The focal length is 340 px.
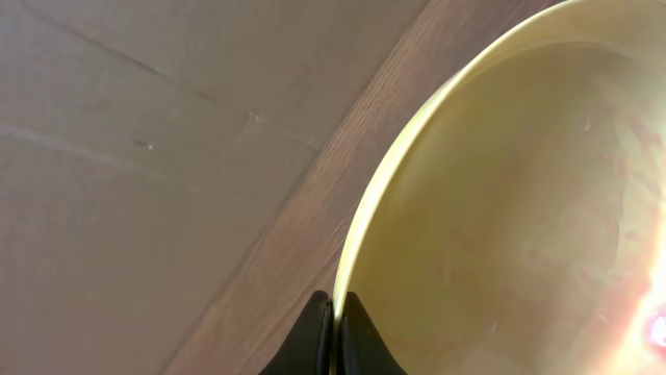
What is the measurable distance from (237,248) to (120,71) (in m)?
0.34

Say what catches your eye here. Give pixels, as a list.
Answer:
- pale yellow-green plate (520, 209)

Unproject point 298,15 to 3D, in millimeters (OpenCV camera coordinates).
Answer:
(-45, -216, 419)

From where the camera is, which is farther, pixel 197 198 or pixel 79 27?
pixel 197 198

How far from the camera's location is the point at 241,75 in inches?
17.24

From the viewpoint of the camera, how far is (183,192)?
0.51 metres

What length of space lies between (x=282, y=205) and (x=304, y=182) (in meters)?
0.06

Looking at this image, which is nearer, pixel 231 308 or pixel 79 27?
pixel 79 27

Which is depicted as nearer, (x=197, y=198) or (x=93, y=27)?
(x=93, y=27)

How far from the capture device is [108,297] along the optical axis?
1.884 ft

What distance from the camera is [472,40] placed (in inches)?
15.57

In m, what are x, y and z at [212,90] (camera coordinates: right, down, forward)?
(-0.157, -0.127, 0.435)

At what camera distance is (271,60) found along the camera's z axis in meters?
0.44

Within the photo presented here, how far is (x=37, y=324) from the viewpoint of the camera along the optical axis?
1.814 ft

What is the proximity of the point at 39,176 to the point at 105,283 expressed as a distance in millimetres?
219

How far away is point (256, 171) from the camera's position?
1.743ft

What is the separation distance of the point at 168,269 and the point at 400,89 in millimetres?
485

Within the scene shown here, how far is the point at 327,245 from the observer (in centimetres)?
48.0
